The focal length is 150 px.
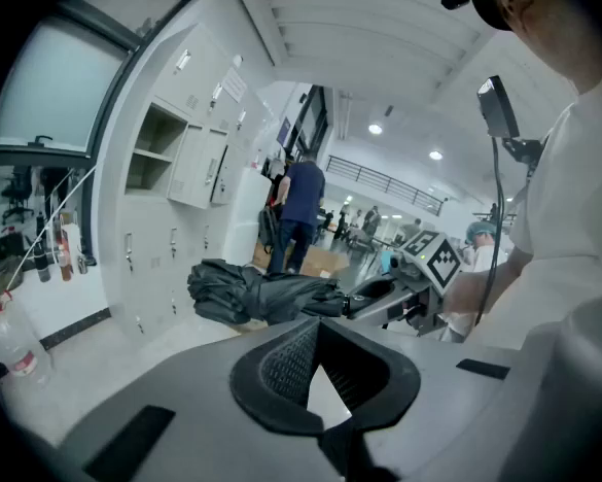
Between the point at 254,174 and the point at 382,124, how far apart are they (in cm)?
536.9

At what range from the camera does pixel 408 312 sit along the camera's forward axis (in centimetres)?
19.2

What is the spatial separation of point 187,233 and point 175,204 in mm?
224

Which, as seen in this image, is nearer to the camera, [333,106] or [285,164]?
[285,164]

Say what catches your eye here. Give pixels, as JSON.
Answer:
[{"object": "umbrella", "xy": [251, 295]}]

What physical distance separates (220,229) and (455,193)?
309.27 inches

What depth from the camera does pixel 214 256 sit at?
1.271 m

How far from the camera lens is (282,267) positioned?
1.617 meters

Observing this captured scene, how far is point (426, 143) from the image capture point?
3813 mm

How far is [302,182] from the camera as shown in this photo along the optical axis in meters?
1.439

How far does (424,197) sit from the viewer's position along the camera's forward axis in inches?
199.52

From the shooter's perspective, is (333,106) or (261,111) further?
(333,106)

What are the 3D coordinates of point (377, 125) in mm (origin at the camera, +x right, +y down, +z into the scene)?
(2574, -4070, 4304)

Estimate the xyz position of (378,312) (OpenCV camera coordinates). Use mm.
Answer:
(104, 99, 186)

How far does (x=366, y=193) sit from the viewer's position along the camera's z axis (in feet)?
18.501

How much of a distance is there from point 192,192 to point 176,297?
769 mm

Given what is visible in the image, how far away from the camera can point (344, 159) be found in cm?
576.5

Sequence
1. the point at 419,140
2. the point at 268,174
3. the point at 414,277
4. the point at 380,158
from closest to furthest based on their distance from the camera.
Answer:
1. the point at 414,277
2. the point at 268,174
3. the point at 419,140
4. the point at 380,158
